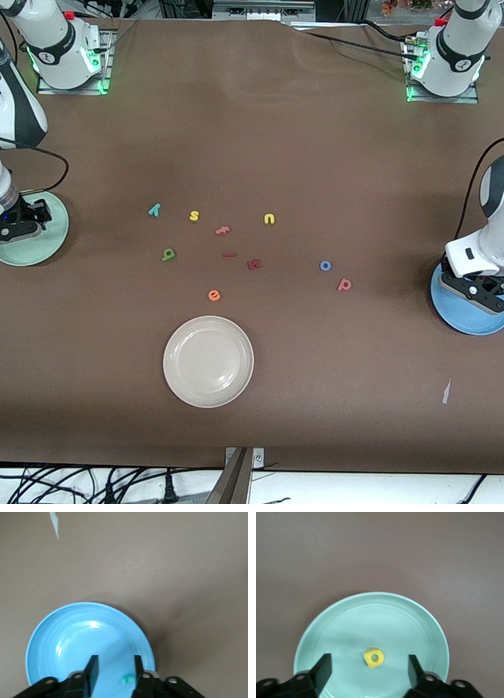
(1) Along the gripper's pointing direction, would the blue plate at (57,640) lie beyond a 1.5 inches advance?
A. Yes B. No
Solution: A
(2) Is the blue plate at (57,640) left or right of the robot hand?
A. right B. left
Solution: B
